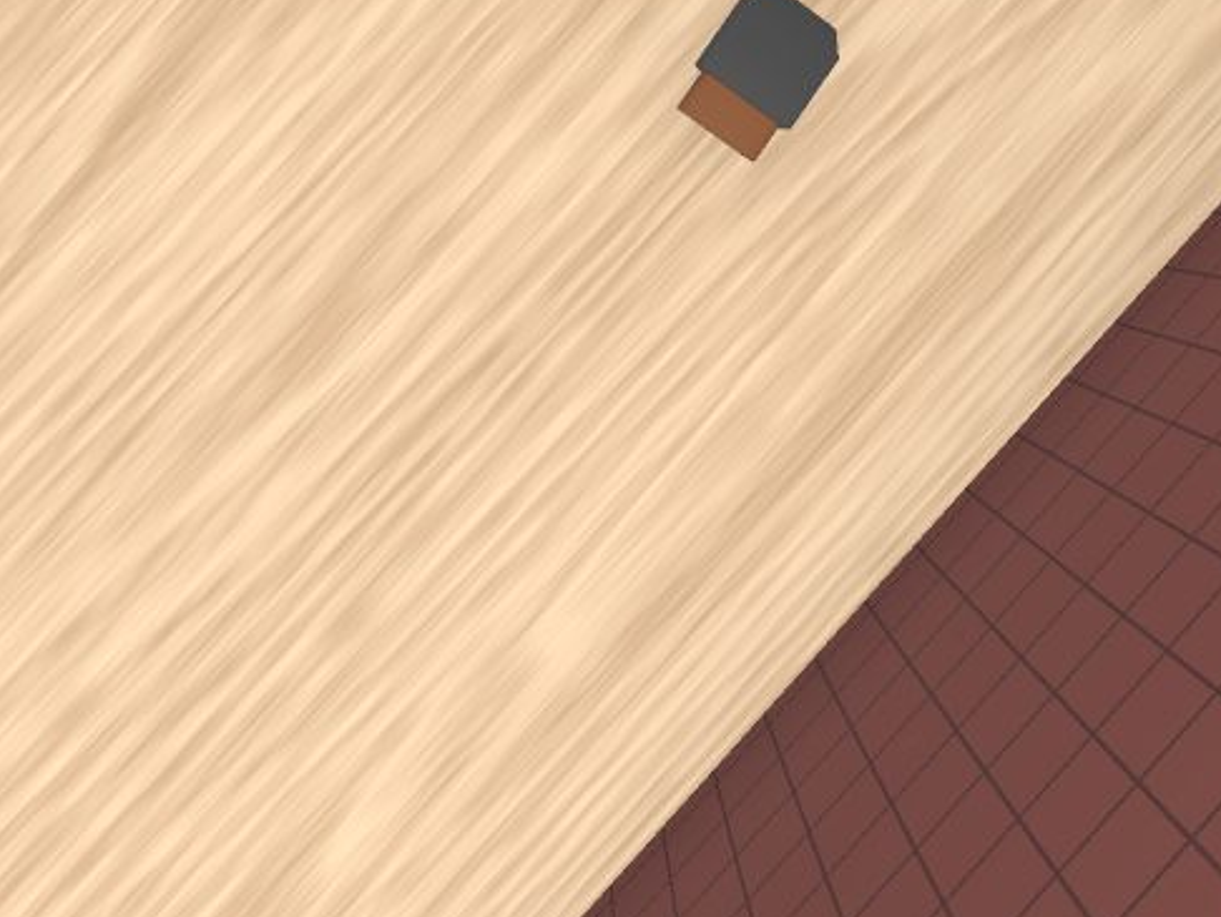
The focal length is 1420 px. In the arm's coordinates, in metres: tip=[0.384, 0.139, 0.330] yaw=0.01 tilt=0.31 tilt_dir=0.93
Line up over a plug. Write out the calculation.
Plug: pixel (759, 69)
Where the gripper would land: (579, 299)
Gap right in the picture: about 0.047 m
Gap up in the picture: about 0.060 m
Picture right, in the arm's axes = (cos(yaw), sin(yaw)) = (cos(0.01), sin(0.01)) = (1.000, 0.010)
Picture up, in the arm's axes = (-sin(yaw), cos(yaw)) = (-0.010, 1.000)
Move = gap right * picture right + gap up * picture up = 0.047 * (1.000, 0.010) + 0.060 * (-0.010, 1.000) = (0.046, 0.060) m
Target = tip + move = (0.384, 0.139) + (0.046, 0.060) = (0.430, 0.199) m
Length of the move = sqrt(0.046^2 + 0.060^2) = 0.076 m
Lined up to begin with (within 0.02 m)? 0.076 >= 0.02, so no
